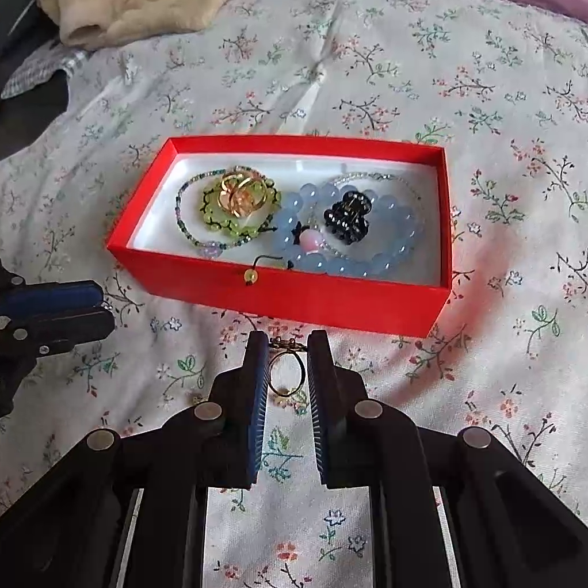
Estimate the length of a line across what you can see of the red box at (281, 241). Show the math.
Real size ≈ 10.9 cm
Opposite edges: (273, 316), (295, 135)
Apparent size = √((295 − 273)² + (316 − 135)²) = 182 px
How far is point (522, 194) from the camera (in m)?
0.216
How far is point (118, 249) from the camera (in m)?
0.180
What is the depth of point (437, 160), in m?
0.192
